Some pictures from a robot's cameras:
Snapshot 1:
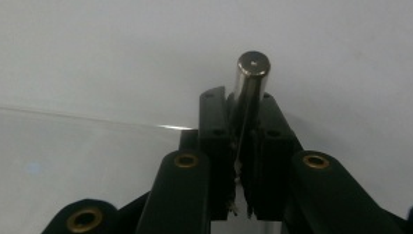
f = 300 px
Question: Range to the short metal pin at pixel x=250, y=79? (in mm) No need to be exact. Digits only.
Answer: 74

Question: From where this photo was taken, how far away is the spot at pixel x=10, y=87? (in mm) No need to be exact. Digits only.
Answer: 141

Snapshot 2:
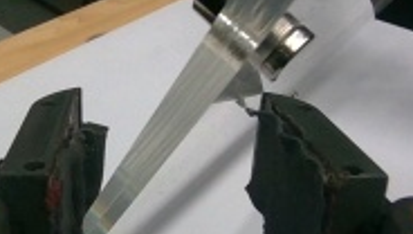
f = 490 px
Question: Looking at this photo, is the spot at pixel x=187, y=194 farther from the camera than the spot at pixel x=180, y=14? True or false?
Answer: False.

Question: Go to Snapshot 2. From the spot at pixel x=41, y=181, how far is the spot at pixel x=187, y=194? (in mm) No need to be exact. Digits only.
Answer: 269

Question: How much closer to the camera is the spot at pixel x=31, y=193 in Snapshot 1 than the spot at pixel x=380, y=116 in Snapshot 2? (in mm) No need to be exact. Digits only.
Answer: 332

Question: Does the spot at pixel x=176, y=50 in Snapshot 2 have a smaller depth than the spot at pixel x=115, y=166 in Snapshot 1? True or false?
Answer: False.

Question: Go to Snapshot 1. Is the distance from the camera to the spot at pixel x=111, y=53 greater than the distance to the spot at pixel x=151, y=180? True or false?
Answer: True.

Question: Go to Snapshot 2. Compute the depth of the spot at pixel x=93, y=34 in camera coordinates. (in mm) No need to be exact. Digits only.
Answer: 538

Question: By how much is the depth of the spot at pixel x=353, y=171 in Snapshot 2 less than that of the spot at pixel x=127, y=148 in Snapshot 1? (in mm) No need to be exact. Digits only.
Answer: 45

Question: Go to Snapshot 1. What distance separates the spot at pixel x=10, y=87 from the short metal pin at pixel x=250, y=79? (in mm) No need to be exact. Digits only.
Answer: 124

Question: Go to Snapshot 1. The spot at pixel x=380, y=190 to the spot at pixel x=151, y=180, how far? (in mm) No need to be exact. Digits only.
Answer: 85

